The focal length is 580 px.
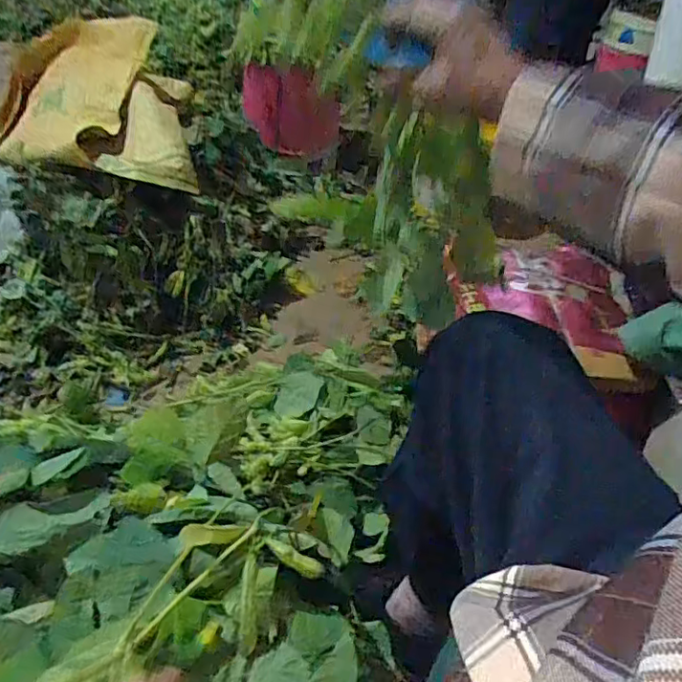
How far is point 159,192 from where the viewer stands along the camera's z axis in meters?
1.025

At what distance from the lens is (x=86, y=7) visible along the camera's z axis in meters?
1.857

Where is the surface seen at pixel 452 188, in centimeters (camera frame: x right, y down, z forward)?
(11.1, -15.0, 58.3)

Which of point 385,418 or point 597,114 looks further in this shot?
point 385,418

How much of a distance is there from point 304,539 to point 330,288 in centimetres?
90.3

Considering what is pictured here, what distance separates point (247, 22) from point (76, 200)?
77.5cm

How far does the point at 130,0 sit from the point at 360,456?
159.4 cm

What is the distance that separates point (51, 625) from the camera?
34.4 cm

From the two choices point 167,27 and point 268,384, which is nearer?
point 268,384

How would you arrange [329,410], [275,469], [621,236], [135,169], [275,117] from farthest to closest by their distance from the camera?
[275,117]
[135,169]
[329,410]
[275,469]
[621,236]

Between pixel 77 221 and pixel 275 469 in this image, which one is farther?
pixel 77 221

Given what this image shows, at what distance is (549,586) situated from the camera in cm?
37.7

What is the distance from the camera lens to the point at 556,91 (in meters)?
0.397

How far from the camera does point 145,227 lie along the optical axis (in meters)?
1.024

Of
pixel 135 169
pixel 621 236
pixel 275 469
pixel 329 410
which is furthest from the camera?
pixel 135 169

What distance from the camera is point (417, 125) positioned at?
0.511 metres

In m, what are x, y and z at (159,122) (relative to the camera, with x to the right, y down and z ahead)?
(-0.312, -0.373, 1.031)

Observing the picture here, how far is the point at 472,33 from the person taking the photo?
40.6cm

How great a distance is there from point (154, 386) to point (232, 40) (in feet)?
3.230

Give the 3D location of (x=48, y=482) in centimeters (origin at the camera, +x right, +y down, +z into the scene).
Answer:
(-20.5, 10.0, 40.9)

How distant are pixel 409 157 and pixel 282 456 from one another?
43.9cm

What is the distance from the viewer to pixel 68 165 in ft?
3.140

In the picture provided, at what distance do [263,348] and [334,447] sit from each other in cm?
35.4
